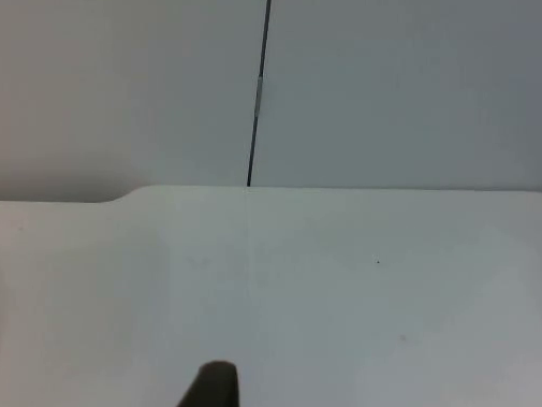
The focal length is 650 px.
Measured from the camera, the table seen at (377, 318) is 618 mm away.
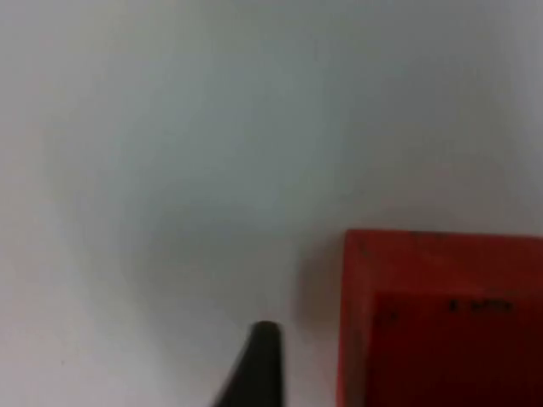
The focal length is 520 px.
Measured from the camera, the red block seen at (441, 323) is 86 mm away.
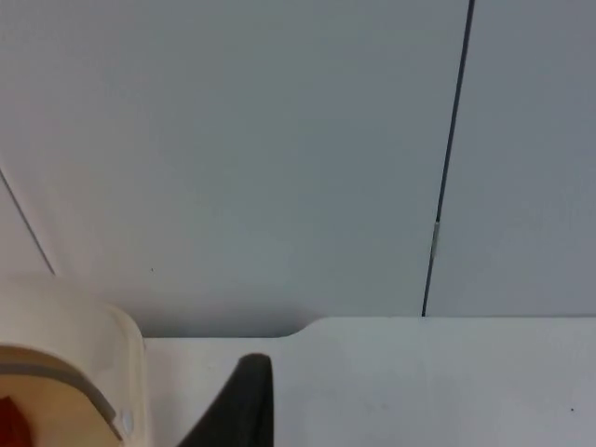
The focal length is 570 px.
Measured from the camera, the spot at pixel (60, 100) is 466 mm away.
